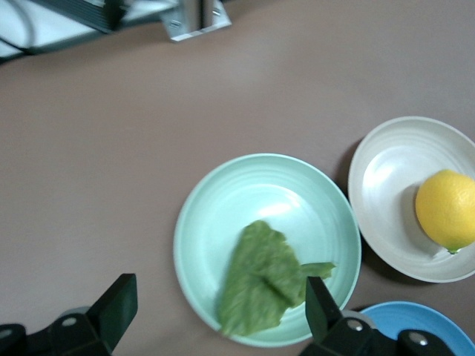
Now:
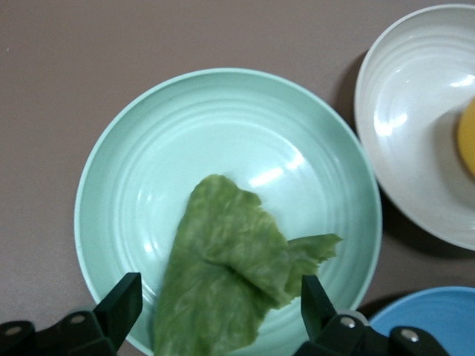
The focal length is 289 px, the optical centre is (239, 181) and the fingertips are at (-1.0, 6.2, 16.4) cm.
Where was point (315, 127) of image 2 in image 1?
[323, 192]
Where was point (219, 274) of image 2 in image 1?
[258, 282]
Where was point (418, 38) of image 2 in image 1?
[395, 134]
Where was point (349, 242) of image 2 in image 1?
[340, 268]
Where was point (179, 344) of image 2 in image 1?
[236, 323]
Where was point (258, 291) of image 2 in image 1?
[282, 295]
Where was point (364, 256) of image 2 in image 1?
[349, 278]
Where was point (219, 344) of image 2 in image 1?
[258, 325]
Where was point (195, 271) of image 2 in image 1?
[244, 280]
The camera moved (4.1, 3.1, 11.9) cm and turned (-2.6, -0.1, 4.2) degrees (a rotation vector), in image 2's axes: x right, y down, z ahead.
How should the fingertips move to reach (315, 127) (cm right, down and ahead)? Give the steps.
Same point in image 1: (323, 192)
Lens distortion: small
Without the rotation = (323, 192) rotated by (2.6, 0.1, -4.2) degrees = (324, 173)
Parallax in y = 173 - 127 = 46 px
Pixels from centre = 173 - 181 = -8 px
Depth = (focal length * move down - pixels from centre * move ahead) / parallax = (289 * 3.1 - (-8) * 11.9) / 46 = (895.9 - (-95.2)) / 46 = 991.1 / 46 = 21.5 cm
Right of the camera = (x - centre x) * depth / focal length = (315 - 239) * 21.5 / 289 = 5.7 cm
Down from the camera = (y - centre y) * depth / focal length = (127 - 181) * 21.5 / 289 = -4.0 cm
Offset = (right, down, depth) - fingertips = (5.7, -4.0, 21.5) - (-1.0, 6.2, 16.4) = (6.7, -10.2, 5.1) cm
Between the fingers? no
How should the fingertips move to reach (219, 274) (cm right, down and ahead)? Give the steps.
Same point in image 1: (258, 282)
Lens distortion: small
Without the rotation = (258, 282) rotated by (2.6, 0.1, -4.2) degrees = (265, 266)
Parallax in x = 265 - 219 = 46 px
Pixels from centre = 265 - 239 = 26 px
Depth = (focal length * move right - pixels from centre * move ahead) / parallax = (289 * 4.1 - 26 * 11.9) / 46 = (1184.9 - 309.4) / 46 = 875.5 / 46 = 19.0 cm
Right of the camera = (x - centre x) * depth / focal length = (219 - 239) * 19.0 / 289 = -1.3 cm
Down from the camera = (y - centre y) * depth / focal length = (274 - 181) * 19.0 / 289 = 6.1 cm
Offset = (right, down, depth) - fingertips = (-1.3, 6.1, 19.0) - (-1.0, 6.2, 16.4) = (-0.3, -0.1, 2.6) cm
Between the fingers? no
